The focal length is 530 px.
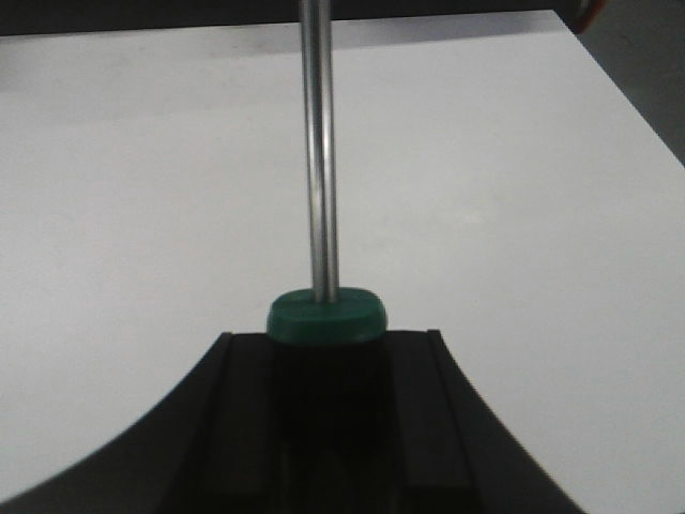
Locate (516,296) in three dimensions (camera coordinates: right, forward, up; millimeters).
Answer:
(188, 543, -62)

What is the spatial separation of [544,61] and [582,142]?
16.6cm

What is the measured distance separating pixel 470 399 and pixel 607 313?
534 mm

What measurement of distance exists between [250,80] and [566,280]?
1.437 ft

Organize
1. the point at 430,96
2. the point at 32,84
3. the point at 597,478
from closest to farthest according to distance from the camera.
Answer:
the point at 597,478 < the point at 32,84 < the point at 430,96

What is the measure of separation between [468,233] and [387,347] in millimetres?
504

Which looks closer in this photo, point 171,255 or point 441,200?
point 171,255

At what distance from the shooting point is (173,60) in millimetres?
666

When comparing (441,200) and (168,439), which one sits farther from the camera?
(441,200)

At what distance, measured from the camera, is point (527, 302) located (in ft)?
1.77

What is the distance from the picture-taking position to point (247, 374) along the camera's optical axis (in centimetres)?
9.1

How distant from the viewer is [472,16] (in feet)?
2.71

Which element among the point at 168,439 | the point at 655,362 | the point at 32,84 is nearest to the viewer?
the point at 168,439

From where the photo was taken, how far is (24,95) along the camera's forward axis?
0.60 m

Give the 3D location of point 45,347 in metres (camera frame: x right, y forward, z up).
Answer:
(-0.237, 0.442, -0.093)

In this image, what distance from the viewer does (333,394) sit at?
0.09m

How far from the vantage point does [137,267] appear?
0.50m

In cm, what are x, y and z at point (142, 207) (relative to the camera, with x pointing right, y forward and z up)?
(-19.1, 53.8, 2.8)

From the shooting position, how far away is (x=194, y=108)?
0.63 meters

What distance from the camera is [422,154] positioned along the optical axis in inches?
25.25

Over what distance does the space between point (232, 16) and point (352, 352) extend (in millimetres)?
715

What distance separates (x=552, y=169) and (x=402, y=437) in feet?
2.14

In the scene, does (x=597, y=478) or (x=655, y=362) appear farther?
(x=655, y=362)
